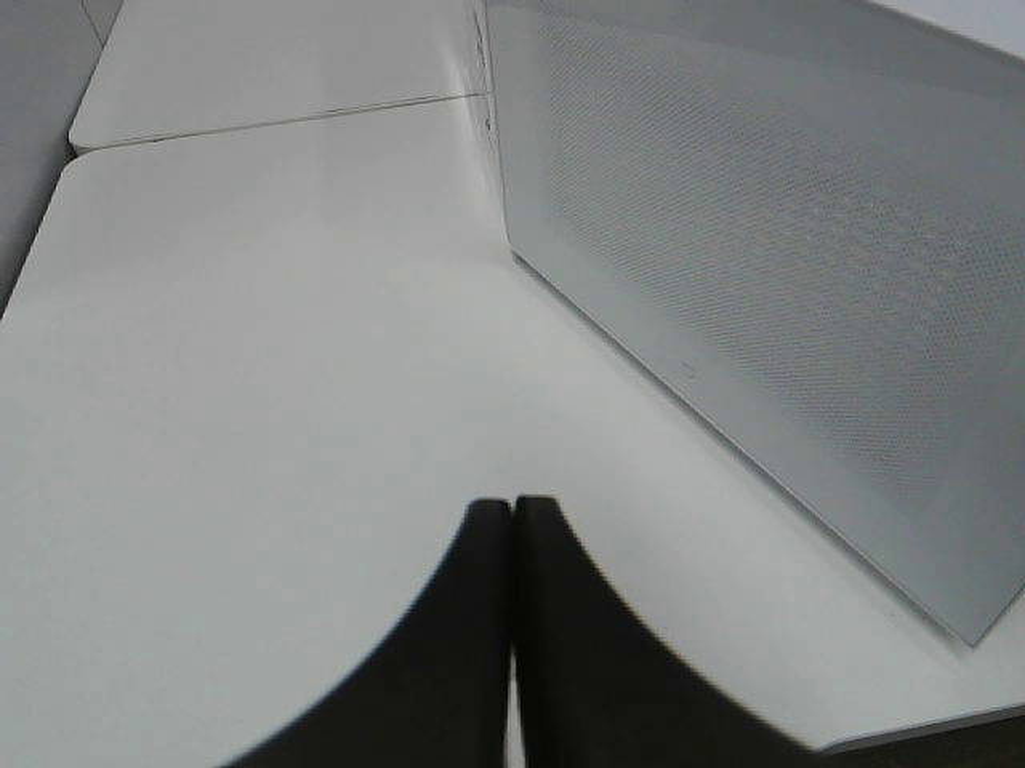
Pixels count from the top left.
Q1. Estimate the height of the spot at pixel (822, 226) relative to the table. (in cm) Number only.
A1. 17.4

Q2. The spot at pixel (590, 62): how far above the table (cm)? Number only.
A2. 18.5

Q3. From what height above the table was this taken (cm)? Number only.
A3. 37.1

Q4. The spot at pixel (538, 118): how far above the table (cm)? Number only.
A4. 13.1

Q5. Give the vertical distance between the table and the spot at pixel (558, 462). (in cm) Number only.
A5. 0.0

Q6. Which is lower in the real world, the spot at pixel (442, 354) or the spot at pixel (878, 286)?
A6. spot at pixel (442, 354)

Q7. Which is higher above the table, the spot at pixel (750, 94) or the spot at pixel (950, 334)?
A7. spot at pixel (750, 94)

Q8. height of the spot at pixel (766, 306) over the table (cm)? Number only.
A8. 11.9

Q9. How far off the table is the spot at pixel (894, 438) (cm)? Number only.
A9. 9.9

